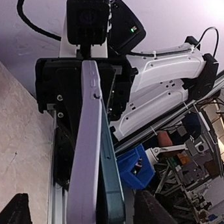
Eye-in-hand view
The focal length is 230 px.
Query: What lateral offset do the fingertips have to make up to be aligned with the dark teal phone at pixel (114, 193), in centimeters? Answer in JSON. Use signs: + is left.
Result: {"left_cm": -1.3}
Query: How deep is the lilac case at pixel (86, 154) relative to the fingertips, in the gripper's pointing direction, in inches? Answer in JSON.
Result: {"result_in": 0.6}
